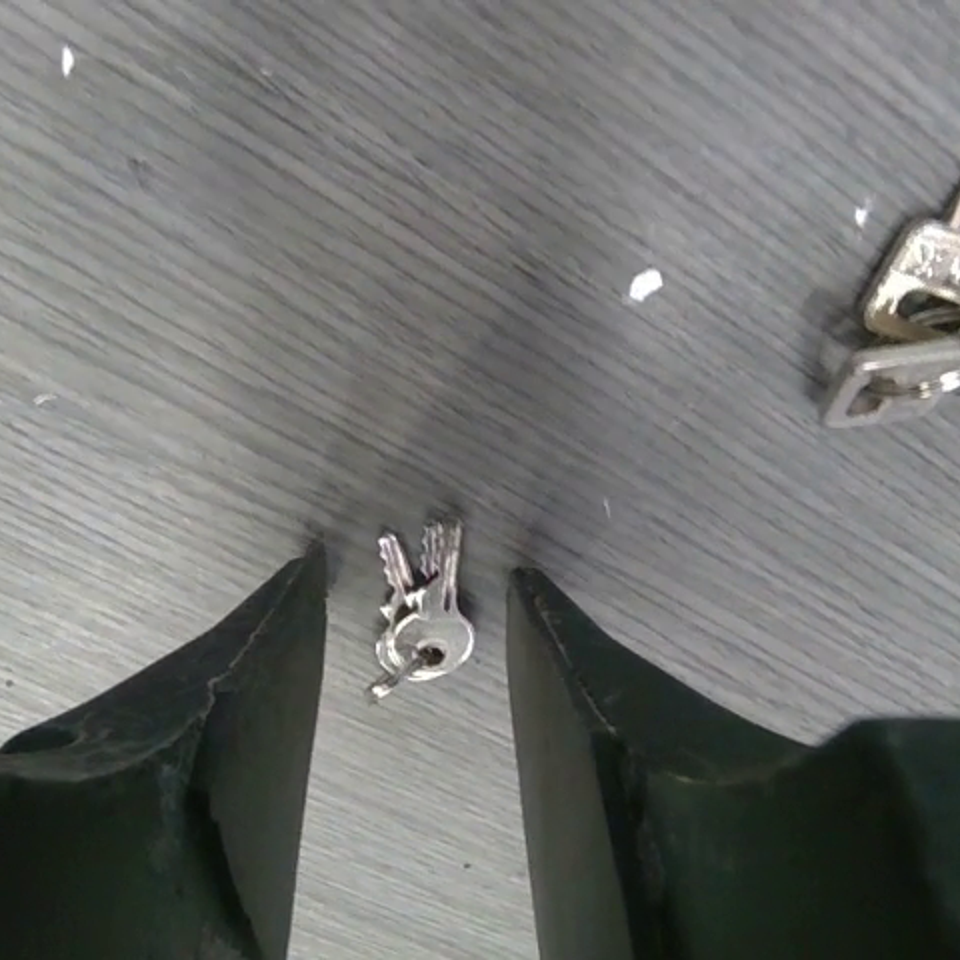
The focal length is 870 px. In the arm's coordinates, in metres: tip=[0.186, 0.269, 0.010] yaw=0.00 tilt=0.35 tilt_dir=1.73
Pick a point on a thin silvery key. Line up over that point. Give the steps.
Thin silvery key: at (423, 649)
Spot straight below the gripper: (407, 579)
Offset right in the picture ≈ 0.003 m
Offset up in the picture ≈ -0.016 m
Picture right, in the arm's axes = (cos(yaw), sin(yaw)) = (cos(0.00), sin(0.00)) = (1.000, 0.000)
Picture up, in the arm's axes = (-sin(yaw), cos(yaw)) = (0.000, 1.000)
Move = offset right × picture right + offset up × picture up = 0.003 × (1.000, 0.000) + (-0.016) × (0.000, 1.000) = (0.003, -0.016) m
Target = tip + move = (0.186, 0.269) + (0.003, -0.016) = (0.189, 0.253) m
Length of the move = √(0.003² + (-0.016)²) = 0.016 m
Lined up before the move (within 0.02 m)? 0.016 < 0.02, so yes
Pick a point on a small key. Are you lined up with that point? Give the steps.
Small key: at (959, 261)
Spot straight below the gripper: (407, 579)
Offset right in the picture ≈ 0.074 m
Offset up in the picture ≈ 0.058 m
Picture right, in the arm's axes = (cos(yaw), sin(yaw)) = (cos(0.00), sin(0.00)) = (1.000, 0.000)
Picture up, in the arm's axes = (-sin(yaw), cos(yaw)) = (0.000, 1.000)
Move = offset right × picture right + offset up × picture up = 0.074 × (1.000, 0.000) + 0.058 × (0.000, 1.000) = (0.074, 0.058) m
Target = tip + move = (0.186, 0.269) + (0.074, 0.058) = (0.260, 0.327) m
Length of the move = √(0.074² + 0.058²) = 0.094 m
Lined up (within 0.02 m)? 0.094 ≥ 0.02, so no
